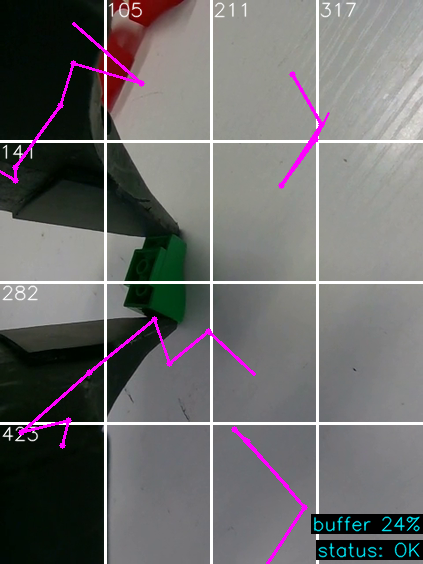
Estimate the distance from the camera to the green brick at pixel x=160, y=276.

13.3 cm

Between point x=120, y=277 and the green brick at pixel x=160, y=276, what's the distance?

4.8 cm

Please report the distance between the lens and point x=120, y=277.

17.3 cm

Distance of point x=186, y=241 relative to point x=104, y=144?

7.6 cm

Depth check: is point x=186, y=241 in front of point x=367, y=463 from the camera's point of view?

nope

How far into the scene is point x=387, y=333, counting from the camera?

9.8 cm

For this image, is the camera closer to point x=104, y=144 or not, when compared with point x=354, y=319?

yep

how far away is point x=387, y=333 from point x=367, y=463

3.9 cm

